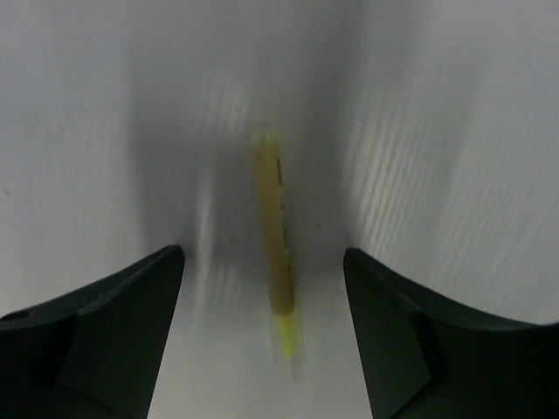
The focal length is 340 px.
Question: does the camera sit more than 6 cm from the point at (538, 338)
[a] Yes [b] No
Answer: [b] No

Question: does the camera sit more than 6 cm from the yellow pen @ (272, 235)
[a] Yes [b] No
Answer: [a] Yes

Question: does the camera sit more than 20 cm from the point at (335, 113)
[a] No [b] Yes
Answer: [a] No

